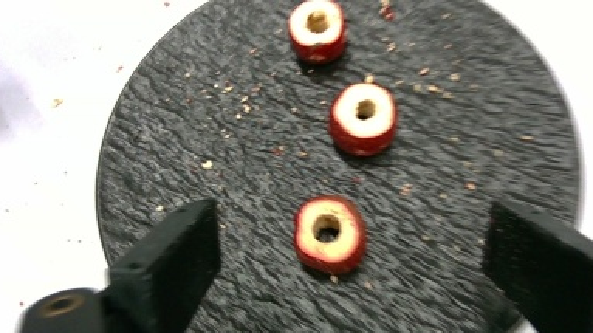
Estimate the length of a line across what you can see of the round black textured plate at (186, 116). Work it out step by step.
Real size: about 20.4 cm
Edges: (98, 185), (579, 185)
Size in the image = 579 - 98 = 481 px
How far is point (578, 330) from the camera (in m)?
0.065
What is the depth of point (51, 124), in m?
0.196
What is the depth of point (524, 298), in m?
0.080
